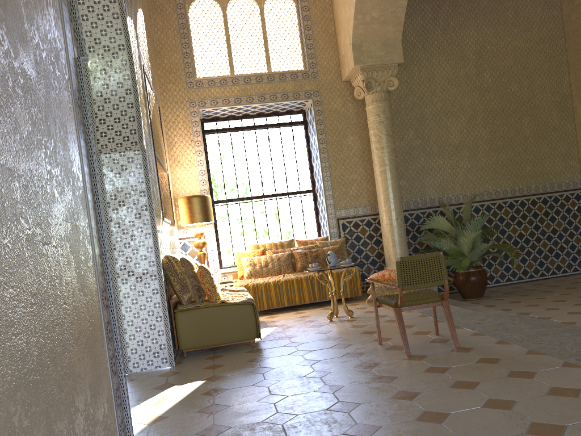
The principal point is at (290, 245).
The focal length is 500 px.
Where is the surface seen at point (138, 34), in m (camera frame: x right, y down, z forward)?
(-2.55, -3.55, 8.42)

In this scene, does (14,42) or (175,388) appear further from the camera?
(175,388)

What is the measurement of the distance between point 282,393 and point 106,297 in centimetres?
241

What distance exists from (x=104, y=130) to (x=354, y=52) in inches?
267

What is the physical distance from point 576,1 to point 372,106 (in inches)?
250

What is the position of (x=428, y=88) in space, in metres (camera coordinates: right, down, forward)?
(3.56, -4.07, 13.00)

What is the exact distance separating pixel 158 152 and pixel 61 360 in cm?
718

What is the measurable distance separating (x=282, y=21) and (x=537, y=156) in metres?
7.62

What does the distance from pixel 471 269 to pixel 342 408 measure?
311 inches

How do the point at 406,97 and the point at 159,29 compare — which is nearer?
the point at 159,29

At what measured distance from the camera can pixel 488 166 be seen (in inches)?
522

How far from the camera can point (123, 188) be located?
705cm

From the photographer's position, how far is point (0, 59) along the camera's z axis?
2.19 m

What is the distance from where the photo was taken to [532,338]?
20.5 ft

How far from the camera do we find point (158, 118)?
33.4ft

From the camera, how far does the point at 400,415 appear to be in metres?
4.26

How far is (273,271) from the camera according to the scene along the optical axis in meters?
11.6

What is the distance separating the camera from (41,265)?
237cm

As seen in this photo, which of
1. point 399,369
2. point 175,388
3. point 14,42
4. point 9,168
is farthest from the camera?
point 175,388

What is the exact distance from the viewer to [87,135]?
367cm

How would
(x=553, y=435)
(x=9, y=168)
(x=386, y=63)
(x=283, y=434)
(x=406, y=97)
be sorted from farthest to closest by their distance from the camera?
(x=406, y=97) > (x=386, y=63) > (x=283, y=434) > (x=553, y=435) > (x=9, y=168)

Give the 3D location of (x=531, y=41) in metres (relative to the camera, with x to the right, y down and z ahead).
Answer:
(6.44, -5.48, 13.44)
